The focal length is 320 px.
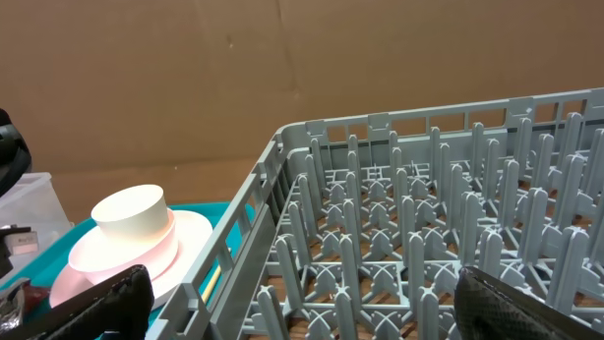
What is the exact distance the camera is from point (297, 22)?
1.745 ft

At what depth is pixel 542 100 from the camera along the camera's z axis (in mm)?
373

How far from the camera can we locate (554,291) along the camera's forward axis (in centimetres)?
24.4

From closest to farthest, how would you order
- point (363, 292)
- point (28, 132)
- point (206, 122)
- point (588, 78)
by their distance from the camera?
point (363, 292)
point (588, 78)
point (206, 122)
point (28, 132)

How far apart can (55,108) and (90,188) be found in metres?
0.21

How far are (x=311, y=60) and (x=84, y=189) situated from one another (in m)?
0.56

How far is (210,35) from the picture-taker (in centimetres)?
57.1

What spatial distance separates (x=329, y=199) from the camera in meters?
0.47

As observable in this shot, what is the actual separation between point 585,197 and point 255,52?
19.90 inches

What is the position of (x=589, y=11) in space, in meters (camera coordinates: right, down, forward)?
(0.411, -0.227, 0.450)

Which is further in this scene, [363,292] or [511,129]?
[511,129]

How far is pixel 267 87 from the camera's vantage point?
0.60 meters

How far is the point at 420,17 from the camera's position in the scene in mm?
494

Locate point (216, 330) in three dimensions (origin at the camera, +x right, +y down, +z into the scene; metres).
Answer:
(-0.064, 0.121, 0.241)

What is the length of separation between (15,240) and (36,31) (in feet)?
1.72

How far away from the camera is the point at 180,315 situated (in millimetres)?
216

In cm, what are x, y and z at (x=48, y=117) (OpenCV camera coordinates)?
(-58.8, -12.3, 73.4)

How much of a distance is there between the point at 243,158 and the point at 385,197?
0.35 m

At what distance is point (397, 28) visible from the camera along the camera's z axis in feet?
1.66

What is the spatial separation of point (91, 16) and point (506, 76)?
74.5cm

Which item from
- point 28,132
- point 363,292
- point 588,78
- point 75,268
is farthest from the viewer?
point 28,132

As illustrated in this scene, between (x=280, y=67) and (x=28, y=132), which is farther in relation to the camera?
(x=28, y=132)

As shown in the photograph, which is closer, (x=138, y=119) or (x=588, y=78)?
(x=588, y=78)
